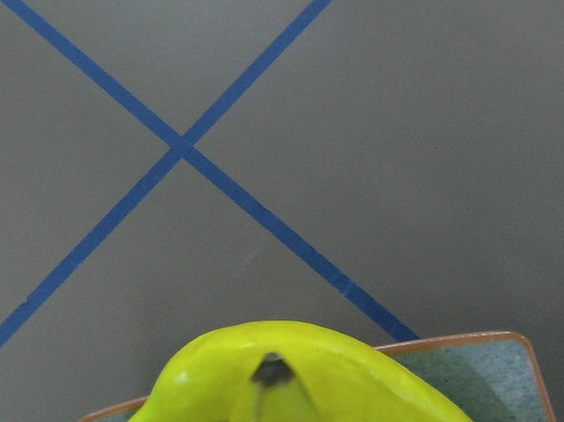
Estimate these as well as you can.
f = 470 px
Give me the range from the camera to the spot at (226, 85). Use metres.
roughly 0.312 metres
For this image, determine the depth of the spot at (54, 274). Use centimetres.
roughly 28.6 centimetres
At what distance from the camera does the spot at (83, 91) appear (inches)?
roughly 12.3 inches
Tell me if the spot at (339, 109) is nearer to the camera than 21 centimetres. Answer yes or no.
no
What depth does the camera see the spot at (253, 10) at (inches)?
roughly 12.7 inches
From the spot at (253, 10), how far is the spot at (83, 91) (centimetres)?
roughly 12.9 centimetres
